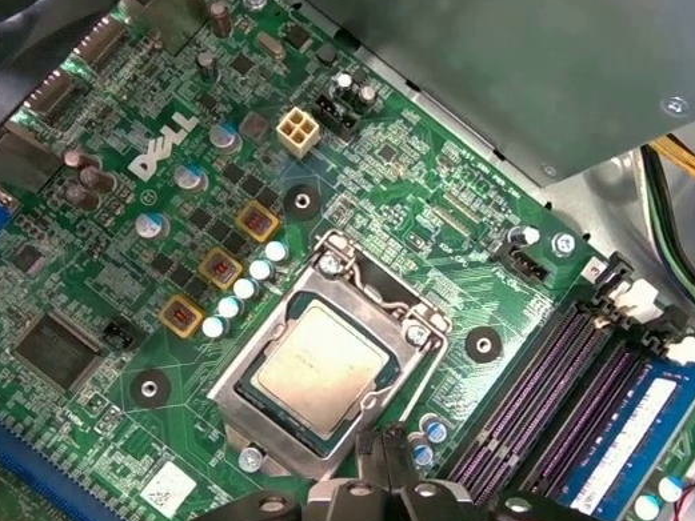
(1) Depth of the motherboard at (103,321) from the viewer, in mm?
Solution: approx. 164 mm
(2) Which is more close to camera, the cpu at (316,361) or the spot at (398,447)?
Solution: the spot at (398,447)
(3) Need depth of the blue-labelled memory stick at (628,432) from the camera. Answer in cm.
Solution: approx. 15.5 cm
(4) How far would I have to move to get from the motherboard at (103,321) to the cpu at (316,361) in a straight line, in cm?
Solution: approx. 6.7 cm
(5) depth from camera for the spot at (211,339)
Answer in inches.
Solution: approx. 6.6 in
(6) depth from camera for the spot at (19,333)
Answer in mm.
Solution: approx. 163 mm
